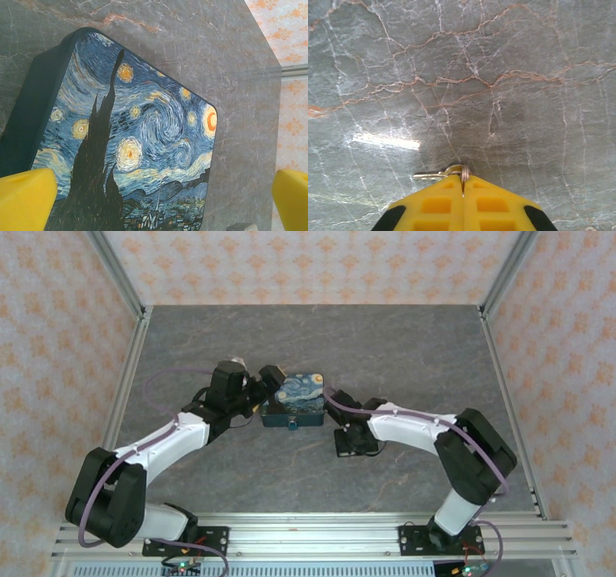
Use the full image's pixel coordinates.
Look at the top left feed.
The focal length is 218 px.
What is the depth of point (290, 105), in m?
0.75
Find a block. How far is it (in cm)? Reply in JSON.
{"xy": [164, 200], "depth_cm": 17.1}
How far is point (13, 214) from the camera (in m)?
0.07
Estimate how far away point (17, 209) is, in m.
0.07
